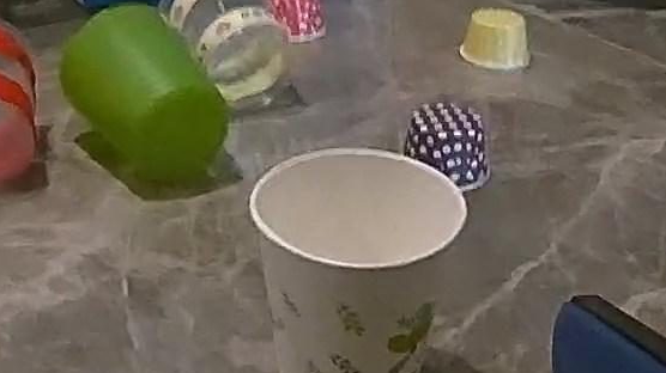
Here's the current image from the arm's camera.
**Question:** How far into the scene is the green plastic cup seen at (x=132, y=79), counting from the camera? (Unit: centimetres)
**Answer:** Approx. 42.7 cm

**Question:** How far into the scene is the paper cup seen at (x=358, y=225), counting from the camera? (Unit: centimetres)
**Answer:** Approx. 30.4 cm

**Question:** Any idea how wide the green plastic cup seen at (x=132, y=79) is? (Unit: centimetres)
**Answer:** Approx. 5.9 cm

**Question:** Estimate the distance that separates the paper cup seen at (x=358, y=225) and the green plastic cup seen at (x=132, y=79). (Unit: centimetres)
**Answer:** Approx. 16.4 cm

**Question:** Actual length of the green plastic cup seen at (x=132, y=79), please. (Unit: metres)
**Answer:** Approx. 0.097 m

